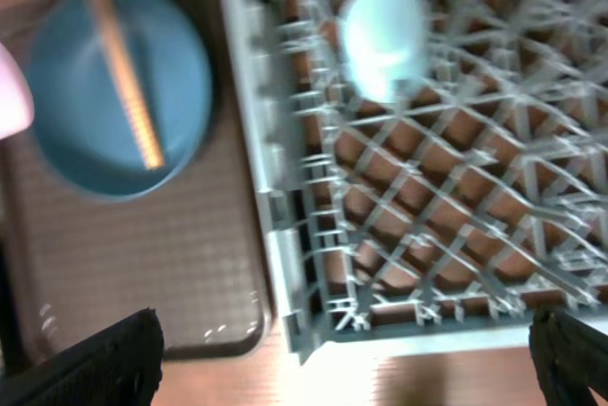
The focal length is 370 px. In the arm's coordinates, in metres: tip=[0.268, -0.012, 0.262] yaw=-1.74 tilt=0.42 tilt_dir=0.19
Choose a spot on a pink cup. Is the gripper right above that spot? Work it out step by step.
Pink cup: pixel (5, 106)
Going straight down, the gripper lands at: (382, 230)
Gap right in the picture: about -0.199 m
Gap up in the picture: about 0.083 m
Picture right, in the arm's axes = (cos(yaw), sin(yaw)) = (cos(-1.74), sin(-1.74)) = (-0.168, -0.986)
Picture up, in the arm's axes = (-sin(yaw), cos(yaw)) = (0.986, -0.168)
Move = gap right * picture right + gap up * picture up = -0.199 * (-0.168, -0.986) + 0.083 * (0.986, -0.168) = (0.115, 0.182) m
Target = tip + move = (0.268, -0.012) + (0.115, 0.182) = (0.383, 0.170) m
Length of the move = sqrt(0.115^2 + 0.182^2) = 0.215 m
Lined up (within 0.02 m)? 0.215 >= 0.02, so no
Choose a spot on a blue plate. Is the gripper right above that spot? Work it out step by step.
Blue plate: pixel (86, 142)
Going straight down, the gripper lands at: (382, 230)
Gap right in the picture: about -0.321 m
Gap up in the picture: about 0.089 m
Picture right, in the arm's axes = (cos(yaw), sin(yaw)) = (cos(-1.74), sin(-1.74)) = (-0.168, -0.986)
Picture up, in the arm's axes = (-sin(yaw), cos(yaw)) = (0.986, -0.168)
Move = gap right * picture right + gap up * picture up = -0.321 * (-0.168, -0.986) + 0.089 * (0.986, -0.168) = (0.142, 0.302) m
Target = tip + move = (0.268, -0.012) + (0.142, 0.302) = (0.410, 0.290) m
Length of the move = sqrt(0.142^2 + 0.302^2) = 0.334 m
Lined up (within 0.02 m)? 0.334 >= 0.02, so no
